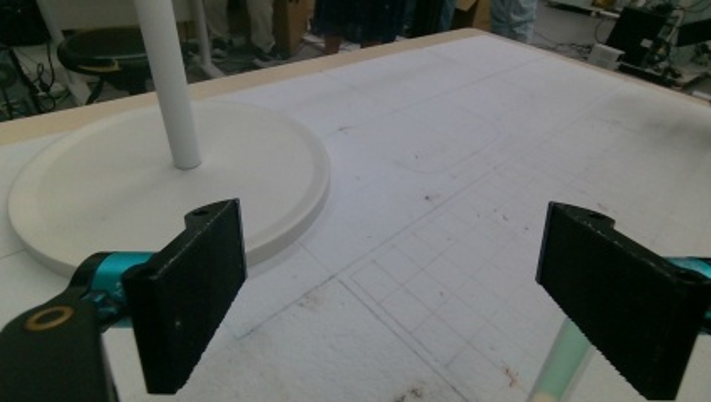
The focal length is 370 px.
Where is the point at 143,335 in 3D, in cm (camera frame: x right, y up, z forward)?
(-3.7, -2.3, 6.3)

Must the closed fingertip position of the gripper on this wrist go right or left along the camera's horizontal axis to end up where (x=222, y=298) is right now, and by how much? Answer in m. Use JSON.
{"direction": "left", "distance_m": 0.041}

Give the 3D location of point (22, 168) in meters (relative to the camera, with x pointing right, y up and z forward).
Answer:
(-0.241, 0.024, 0.261)

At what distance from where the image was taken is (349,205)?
0.871 feet

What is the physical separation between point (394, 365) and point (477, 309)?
0.062m

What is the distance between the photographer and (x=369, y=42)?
5.709 ft

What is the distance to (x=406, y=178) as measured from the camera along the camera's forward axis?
299 millimetres

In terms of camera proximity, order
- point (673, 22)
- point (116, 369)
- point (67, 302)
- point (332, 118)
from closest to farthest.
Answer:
point (67, 302) < point (116, 369) < point (332, 118) < point (673, 22)

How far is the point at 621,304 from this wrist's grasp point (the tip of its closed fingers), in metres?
0.062

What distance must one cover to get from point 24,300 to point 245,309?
0.362 feet

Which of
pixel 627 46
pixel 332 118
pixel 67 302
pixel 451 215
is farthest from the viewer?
pixel 627 46

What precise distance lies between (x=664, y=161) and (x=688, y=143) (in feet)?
0.241

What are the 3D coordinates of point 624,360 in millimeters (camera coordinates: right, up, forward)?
(53, -31, 71)

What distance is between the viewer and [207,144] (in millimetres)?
289

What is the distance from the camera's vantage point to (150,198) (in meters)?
0.234

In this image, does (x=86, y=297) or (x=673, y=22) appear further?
(x=673, y=22)

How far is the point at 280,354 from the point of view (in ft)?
0.575

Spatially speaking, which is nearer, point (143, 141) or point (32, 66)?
point (143, 141)

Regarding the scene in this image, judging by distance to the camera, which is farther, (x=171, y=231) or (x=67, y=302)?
(x=171, y=231)

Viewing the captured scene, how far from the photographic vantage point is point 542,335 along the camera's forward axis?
197 millimetres

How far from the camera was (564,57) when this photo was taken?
2.051 ft

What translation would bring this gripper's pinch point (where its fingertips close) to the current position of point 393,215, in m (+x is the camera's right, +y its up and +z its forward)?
(0.017, -0.003, 0.149)

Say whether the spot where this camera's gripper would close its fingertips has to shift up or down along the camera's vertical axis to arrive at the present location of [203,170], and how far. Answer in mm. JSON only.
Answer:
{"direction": "up", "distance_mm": 30}

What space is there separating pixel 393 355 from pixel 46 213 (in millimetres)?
218

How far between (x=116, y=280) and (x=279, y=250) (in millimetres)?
153

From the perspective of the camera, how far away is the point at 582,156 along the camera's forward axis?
0.358 m

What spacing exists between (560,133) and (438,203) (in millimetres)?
211
